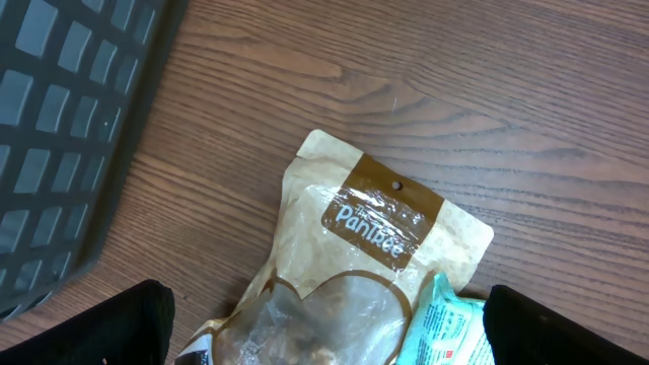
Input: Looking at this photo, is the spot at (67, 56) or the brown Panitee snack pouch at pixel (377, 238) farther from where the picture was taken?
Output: the brown Panitee snack pouch at pixel (377, 238)
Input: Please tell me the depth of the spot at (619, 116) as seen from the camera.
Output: 9.1 in
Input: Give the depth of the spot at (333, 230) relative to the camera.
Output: 9.1 in
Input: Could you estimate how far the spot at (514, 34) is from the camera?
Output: 9.6 in
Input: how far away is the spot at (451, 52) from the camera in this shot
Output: 9.8 in
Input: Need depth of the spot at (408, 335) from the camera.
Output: 8.9 in
